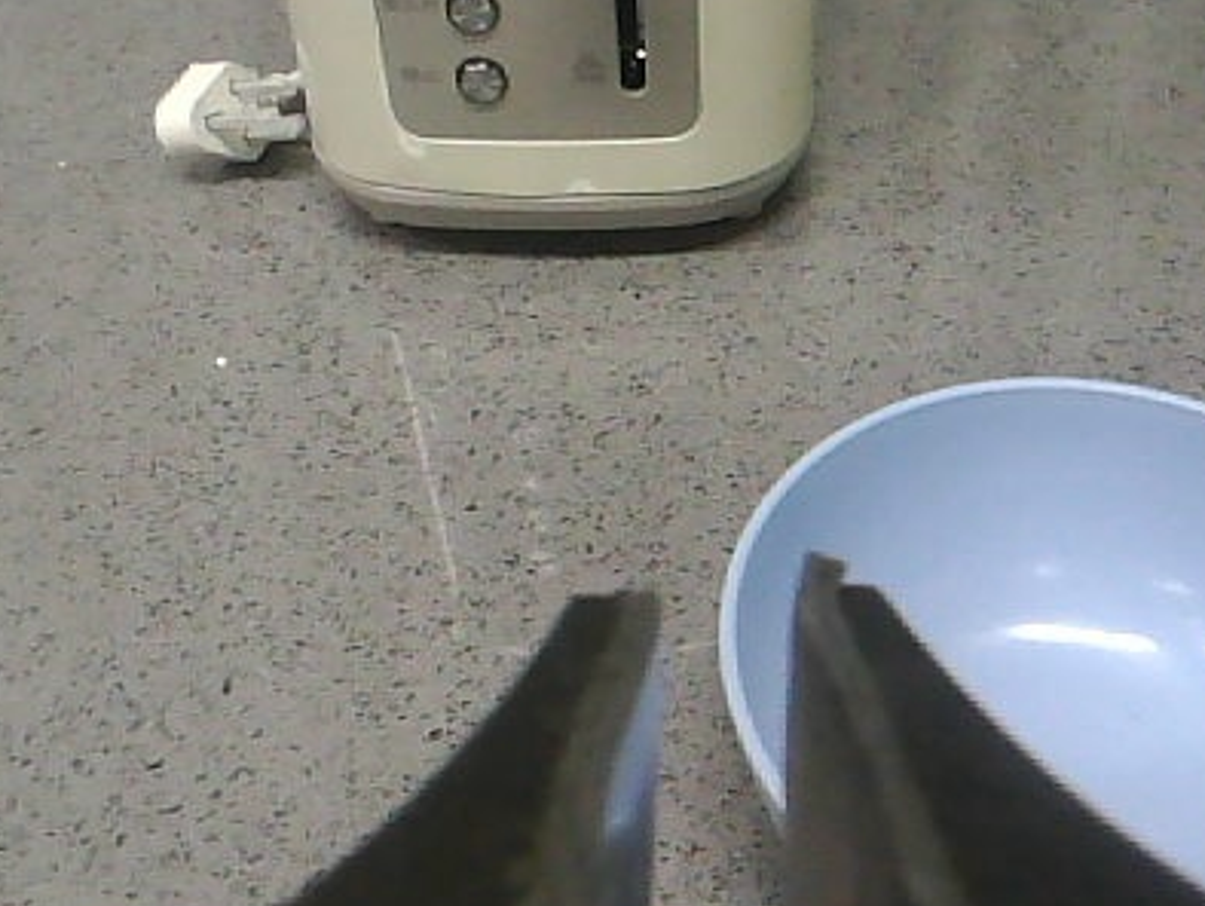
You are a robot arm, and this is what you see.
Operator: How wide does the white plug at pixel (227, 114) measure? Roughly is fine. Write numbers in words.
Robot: Four centimetres.
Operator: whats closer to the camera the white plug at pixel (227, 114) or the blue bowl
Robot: The blue bowl.
